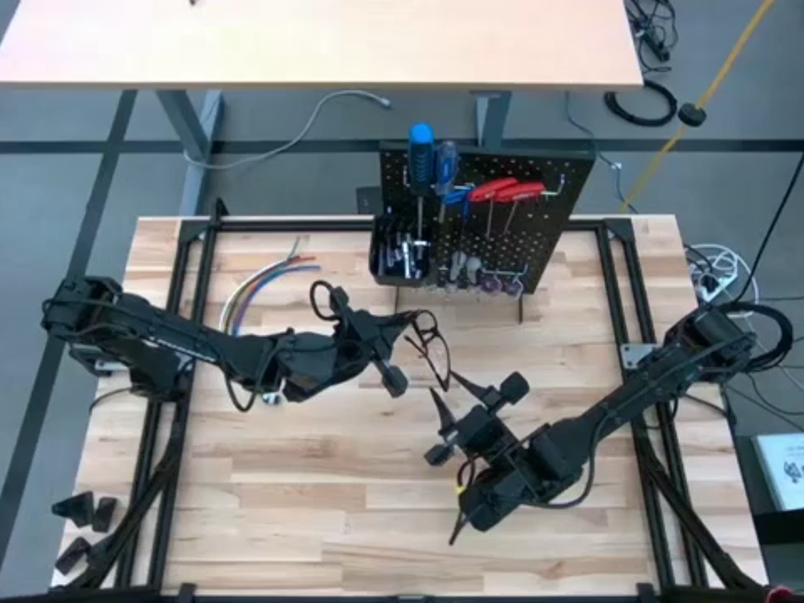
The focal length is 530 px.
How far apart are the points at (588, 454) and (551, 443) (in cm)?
4.5
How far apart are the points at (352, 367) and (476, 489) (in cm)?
23.4
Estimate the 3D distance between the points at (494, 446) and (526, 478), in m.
0.067
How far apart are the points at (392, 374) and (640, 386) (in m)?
0.316
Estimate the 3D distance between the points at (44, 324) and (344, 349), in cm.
38.3
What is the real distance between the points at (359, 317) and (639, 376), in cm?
35.9
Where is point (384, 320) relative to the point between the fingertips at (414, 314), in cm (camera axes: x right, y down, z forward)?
-4.6, 0.9, -2.5
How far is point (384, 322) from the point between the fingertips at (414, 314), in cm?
5.4
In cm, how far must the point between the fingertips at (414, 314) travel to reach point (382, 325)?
5.6
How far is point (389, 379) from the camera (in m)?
0.744
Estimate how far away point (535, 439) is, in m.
0.689
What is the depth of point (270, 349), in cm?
74.3
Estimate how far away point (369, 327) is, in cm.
71.8
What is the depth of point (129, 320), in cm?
66.0
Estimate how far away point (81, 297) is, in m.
0.683
